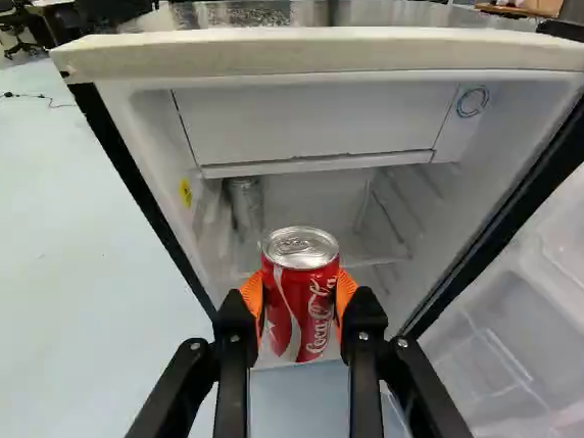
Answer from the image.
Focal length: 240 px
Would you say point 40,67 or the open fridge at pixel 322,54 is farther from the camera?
point 40,67

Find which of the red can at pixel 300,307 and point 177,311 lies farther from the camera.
point 177,311

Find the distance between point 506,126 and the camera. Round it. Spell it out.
twenty-eight centimetres

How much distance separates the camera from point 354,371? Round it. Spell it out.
ten centimetres

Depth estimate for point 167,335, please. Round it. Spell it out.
eighty centimetres

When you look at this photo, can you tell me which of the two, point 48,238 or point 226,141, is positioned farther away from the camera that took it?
point 48,238

